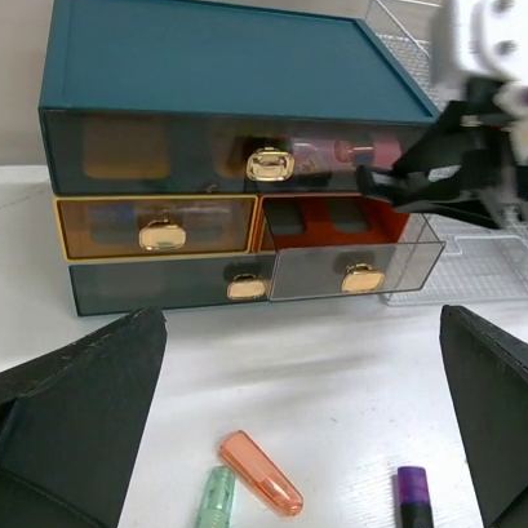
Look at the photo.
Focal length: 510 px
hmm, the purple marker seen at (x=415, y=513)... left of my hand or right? I'd say right.
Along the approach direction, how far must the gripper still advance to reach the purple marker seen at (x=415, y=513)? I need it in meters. 0.018 m ahead.
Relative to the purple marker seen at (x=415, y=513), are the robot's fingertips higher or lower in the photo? The robot's fingertips are higher in the photo.
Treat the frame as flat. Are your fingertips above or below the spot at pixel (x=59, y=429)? In the frame, the fingertips are above the spot at pixel (x=59, y=429).
